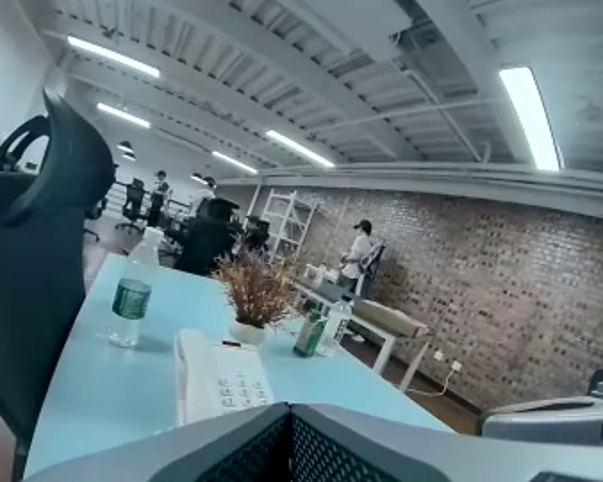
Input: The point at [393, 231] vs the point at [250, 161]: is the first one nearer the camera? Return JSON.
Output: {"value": true}
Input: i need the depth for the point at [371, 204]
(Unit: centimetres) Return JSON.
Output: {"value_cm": 466}
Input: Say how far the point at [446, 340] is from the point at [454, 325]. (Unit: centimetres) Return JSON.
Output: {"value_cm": 20}
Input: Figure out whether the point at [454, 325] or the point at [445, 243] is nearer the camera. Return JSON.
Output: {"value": "point at [454, 325]"}
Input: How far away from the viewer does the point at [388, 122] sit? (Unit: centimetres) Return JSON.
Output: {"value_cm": 363}
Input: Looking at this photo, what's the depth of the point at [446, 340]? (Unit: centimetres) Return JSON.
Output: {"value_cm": 304}
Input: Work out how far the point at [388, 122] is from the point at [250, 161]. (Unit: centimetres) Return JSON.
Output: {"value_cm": 304}
